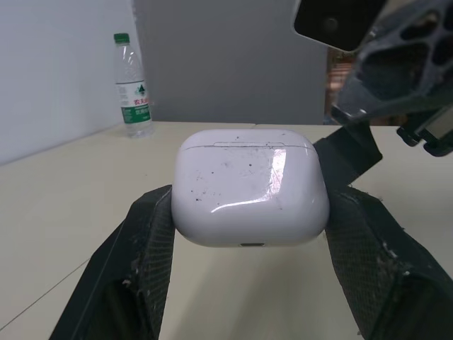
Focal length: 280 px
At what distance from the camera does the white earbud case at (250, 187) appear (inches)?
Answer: 3.3 inches.
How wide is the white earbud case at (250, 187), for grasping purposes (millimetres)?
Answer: 48 millimetres.
